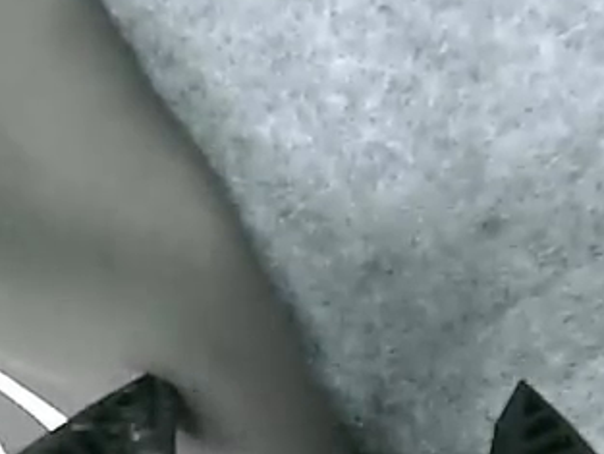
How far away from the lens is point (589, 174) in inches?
5.13

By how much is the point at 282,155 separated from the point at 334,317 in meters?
0.029

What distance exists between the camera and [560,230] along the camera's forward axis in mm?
134

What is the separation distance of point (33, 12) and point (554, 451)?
0.273ft

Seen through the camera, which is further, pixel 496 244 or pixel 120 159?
pixel 496 244

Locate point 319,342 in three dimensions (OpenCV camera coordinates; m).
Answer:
(0.003, 0.019, 0.142)

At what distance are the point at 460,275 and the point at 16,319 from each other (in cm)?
6.7

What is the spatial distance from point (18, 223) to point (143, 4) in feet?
0.110

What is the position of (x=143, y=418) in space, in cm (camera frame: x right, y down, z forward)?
(-2.1, 2.6, 11.5)

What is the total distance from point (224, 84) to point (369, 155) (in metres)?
0.023

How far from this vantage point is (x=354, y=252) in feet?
0.442

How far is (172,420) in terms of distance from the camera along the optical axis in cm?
12.3

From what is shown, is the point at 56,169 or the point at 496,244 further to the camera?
the point at 496,244

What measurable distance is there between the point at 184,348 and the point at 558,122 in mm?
61

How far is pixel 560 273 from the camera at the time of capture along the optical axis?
0.451 ft

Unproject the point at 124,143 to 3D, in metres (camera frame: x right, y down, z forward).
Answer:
(-0.023, -0.011, 0.112)

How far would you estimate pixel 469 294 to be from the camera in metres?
0.139

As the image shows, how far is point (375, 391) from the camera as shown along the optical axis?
0.146 metres

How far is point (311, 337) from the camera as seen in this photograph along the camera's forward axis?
142mm

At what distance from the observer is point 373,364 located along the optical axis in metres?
0.144
